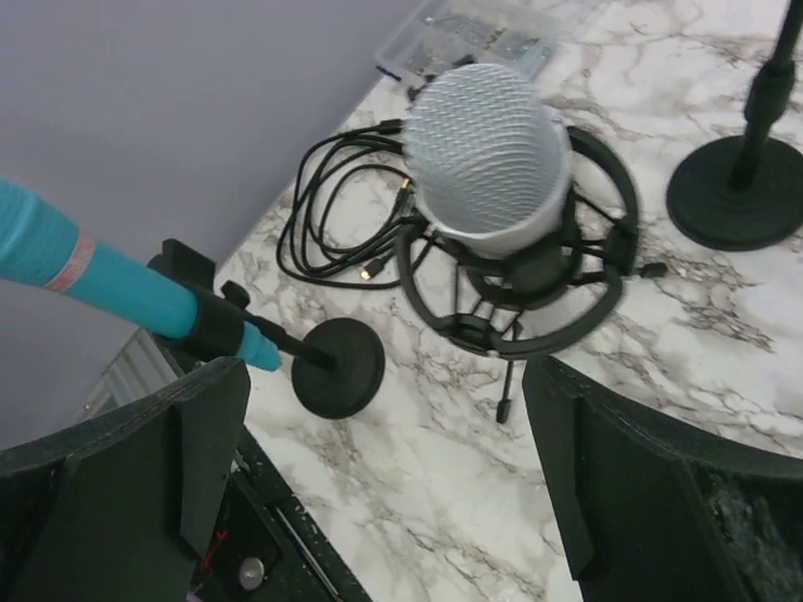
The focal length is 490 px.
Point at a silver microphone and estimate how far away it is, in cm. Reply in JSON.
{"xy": [489, 159], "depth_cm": 13.2}
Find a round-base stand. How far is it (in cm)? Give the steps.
Pixel: (335, 394)
Edges: (317, 414), (360, 323)
Size in pixels = sqrt((360 - 317)^2 + (414 - 323)^2) = 101 px
Real size ≈ 10.5 cm
Depth = focal length * real size / size in pixels = 490 * 10.5 / 101 = 50.9 cm
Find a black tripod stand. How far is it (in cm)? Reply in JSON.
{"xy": [734, 193], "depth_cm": 41.4}
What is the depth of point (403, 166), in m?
0.599
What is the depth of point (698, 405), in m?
0.386
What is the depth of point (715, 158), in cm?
43.3
